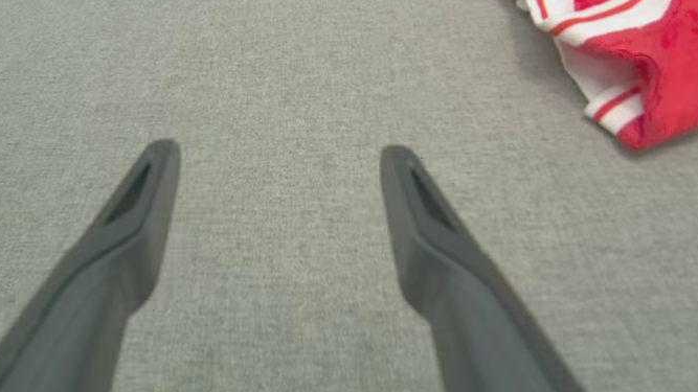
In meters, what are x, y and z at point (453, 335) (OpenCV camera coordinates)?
(0.015, 0.020, 0.079)

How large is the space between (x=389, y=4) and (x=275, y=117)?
10.7cm

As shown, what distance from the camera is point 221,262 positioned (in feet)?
0.552

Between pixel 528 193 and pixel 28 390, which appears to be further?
pixel 528 193

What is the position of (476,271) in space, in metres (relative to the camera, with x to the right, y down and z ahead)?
(0.019, 0.011, 0.082)

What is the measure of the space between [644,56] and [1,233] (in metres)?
0.241

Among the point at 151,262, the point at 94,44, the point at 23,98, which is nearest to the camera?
the point at 151,262

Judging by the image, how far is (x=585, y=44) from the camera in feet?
0.645

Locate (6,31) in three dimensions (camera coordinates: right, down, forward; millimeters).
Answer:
(-207, -98, 273)

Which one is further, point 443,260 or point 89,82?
point 89,82

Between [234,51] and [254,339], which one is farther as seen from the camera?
[234,51]

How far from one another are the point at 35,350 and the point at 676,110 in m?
0.206

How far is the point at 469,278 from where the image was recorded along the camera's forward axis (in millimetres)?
81

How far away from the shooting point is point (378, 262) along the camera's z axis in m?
0.167

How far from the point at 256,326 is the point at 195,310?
0.020m

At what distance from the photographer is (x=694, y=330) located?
0.154 m

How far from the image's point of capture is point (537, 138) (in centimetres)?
20.0

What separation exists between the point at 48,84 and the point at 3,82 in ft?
0.091

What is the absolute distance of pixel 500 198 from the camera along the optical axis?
0.182 m

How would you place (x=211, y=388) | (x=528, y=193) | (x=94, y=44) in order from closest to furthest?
(x=211, y=388), (x=528, y=193), (x=94, y=44)

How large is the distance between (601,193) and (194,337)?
141mm

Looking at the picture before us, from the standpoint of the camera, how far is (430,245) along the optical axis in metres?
0.086

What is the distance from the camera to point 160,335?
0.154 meters
